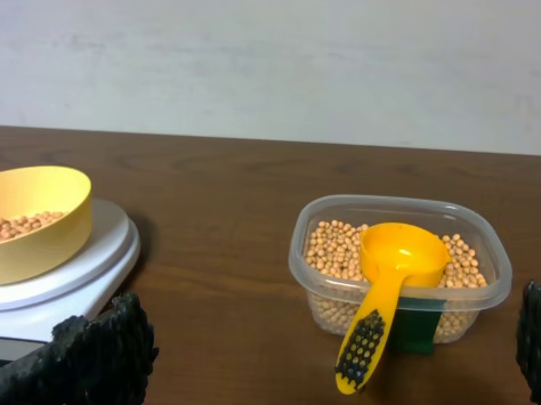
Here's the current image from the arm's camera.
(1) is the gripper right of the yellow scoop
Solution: No.
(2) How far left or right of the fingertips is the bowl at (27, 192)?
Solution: Best guess: 271 mm to the left.
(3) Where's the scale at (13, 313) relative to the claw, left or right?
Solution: Easy: left.
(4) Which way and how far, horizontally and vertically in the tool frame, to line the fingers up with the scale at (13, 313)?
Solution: The gripper should go 231 mm to the left and 118 mm down.
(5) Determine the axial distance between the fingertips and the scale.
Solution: 137 mm from the fingertips.
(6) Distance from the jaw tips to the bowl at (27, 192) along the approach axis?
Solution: It's 231 mm.
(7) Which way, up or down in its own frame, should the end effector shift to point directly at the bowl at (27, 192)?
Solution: In the gripper's frame, the vertical direction toward the bowl at (27, 192) is down.
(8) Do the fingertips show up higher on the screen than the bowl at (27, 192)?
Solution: No.
